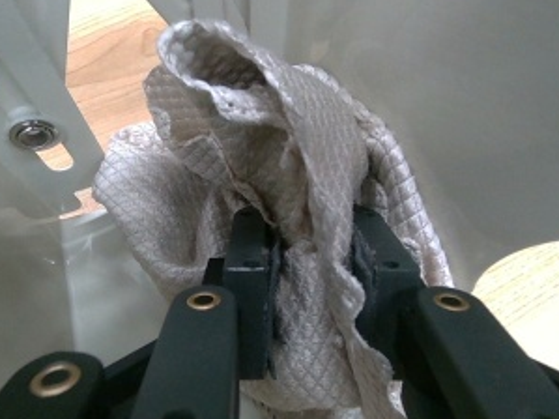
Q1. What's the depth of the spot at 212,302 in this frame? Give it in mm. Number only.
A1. 72

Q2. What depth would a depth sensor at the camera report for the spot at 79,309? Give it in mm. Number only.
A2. 112

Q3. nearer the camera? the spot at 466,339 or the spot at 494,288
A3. spot at 466,339

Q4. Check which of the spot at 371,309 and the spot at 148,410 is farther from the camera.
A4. spot at 371,309

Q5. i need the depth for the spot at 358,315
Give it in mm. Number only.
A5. 79

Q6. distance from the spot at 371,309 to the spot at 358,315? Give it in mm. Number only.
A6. 3

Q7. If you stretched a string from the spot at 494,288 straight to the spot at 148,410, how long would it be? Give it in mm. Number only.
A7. 109

